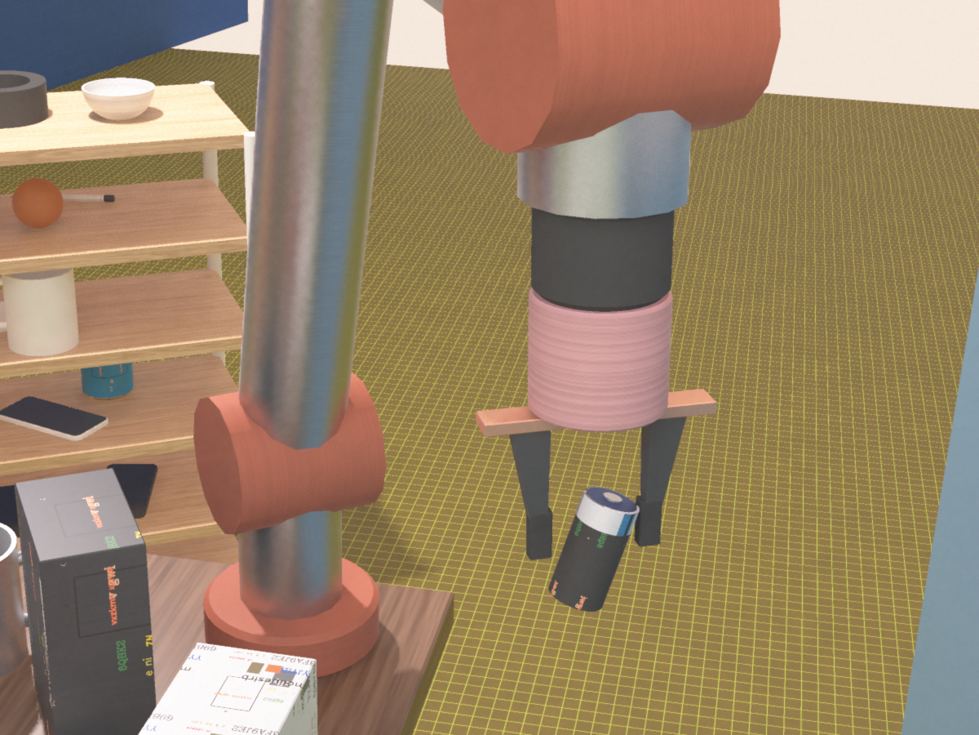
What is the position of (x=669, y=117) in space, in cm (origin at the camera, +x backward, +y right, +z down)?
(-62.0, 7.0, -9.7)

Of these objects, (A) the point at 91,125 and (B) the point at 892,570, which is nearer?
(A) the point at 91,125

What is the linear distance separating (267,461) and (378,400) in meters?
2.050

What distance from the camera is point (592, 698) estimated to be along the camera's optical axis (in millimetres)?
2207

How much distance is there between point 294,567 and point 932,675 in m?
0.423

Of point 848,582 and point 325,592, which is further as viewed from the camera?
point 848,582

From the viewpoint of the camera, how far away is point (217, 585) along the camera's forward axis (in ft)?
3.645

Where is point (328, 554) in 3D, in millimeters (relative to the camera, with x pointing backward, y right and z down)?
(-1070, -108, 125)

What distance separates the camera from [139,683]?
3.167 feet

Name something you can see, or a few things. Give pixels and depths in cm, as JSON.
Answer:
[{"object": "battery", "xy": [593, 549], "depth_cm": 70.5}]

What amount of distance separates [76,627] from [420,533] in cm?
167.8

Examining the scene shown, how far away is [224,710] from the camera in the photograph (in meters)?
0.775

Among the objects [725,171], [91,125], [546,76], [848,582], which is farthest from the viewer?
[725,171]

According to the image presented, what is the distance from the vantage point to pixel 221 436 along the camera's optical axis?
1020mm

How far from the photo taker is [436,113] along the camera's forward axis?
495.5 centimetres

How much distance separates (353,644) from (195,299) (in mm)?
1310

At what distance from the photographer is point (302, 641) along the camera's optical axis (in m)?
1.057

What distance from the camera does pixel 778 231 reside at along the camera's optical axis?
403.3 cm
